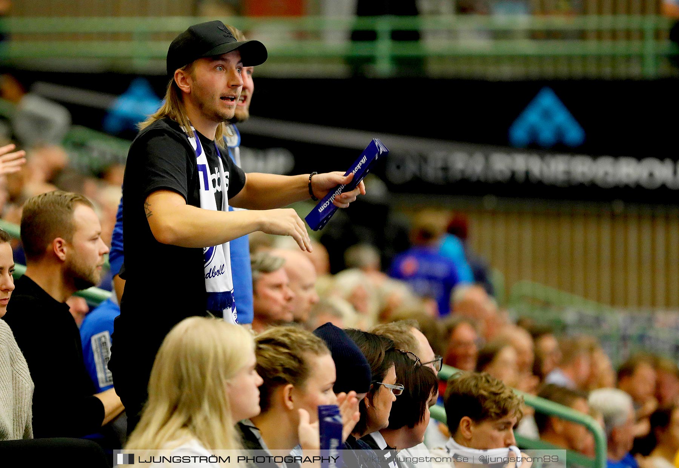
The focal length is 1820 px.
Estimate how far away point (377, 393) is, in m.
6.00
